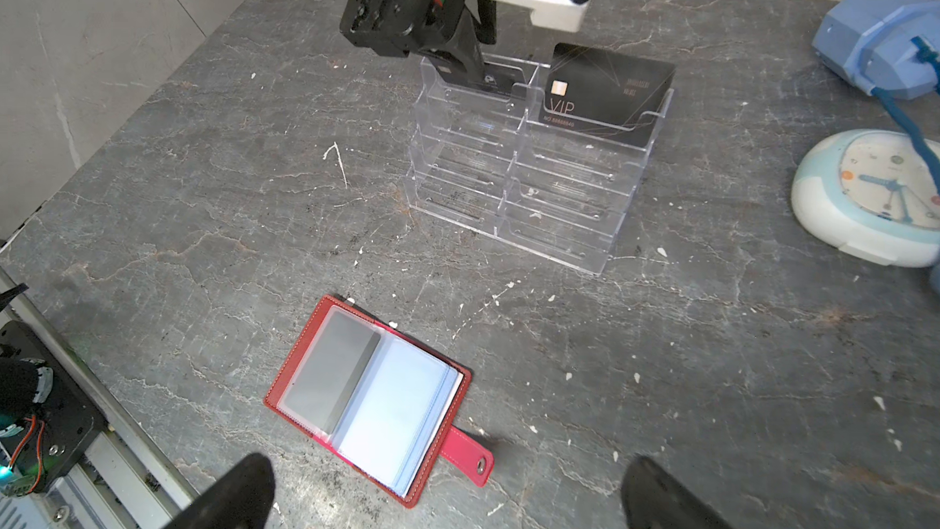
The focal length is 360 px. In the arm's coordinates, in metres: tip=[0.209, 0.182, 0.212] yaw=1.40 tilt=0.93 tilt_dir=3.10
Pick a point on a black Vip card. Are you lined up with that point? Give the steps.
Black Vip card: at (606, 87)
Where the gripper would land if it went straight down: (489, 459)
Gap right in the picture ≈ 0.105 m
Gap up in the picture ≈ 0.233 m
Picture right, in the arm's axes = (cos(yaw), sin(yaw)) = (cos(1.40), sin(1.40)) = (0.170, 0.985)
Picture up, in the arm's axes = (-sin(yaw), cos(yaw)) = (-0.985, 0.170)
Move = gap right × picture right + gap up × picture up = 0.105 × (0.170, 0.985) + 0.233 × (-0.985, 0.170) = (-0.212, 0.143) m
Goal = tip + move = (0.209, 0.182) + (-0.212, 0.143) = (-0.003, 0.325) m
Length of the move = √((-0.212)² + 0.143²) = 0.256 m
Lined up (within 0.02 m)? 0.256 ≥ 0.02, so no
